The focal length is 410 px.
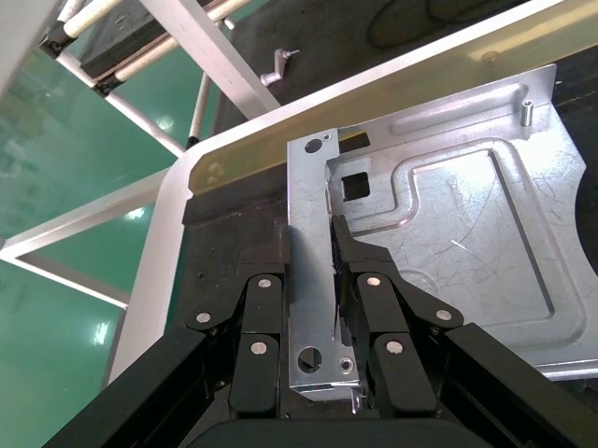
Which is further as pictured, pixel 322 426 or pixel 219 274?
pixel 219 274

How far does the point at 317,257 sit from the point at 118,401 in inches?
3.60

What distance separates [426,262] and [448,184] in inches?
1.67

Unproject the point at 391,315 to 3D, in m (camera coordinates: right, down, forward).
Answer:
(0.023, 0.024, 0.104)

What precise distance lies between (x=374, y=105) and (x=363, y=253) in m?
0.158

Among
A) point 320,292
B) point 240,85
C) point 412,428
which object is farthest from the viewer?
point 240,85

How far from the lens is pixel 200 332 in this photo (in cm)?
10.2

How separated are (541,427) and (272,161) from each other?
0.238 metres

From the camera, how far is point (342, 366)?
0.428 ft

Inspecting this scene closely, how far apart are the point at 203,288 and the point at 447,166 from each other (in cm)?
16.7

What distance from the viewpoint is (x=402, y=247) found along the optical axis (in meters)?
0.188

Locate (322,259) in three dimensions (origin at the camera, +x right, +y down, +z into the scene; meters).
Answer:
(0.009, 0.014, 0.155)

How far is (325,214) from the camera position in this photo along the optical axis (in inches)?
6.66

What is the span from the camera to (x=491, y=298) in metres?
0.163

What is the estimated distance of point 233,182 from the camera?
29.3 cm

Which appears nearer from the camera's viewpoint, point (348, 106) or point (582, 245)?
point (582, 245)

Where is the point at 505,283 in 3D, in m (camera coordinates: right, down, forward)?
(0.082, 0.024, 0.164)

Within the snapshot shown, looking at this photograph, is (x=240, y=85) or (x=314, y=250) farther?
(x=240, y=85)

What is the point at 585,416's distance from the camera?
7.7 cm

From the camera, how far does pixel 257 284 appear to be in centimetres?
12.1

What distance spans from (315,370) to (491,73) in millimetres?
196

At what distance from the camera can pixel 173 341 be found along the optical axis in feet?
0.320

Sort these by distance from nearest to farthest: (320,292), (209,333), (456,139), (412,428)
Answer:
1. (412,428)
2. (209,333)
3. (320,292)
4. (456,139)
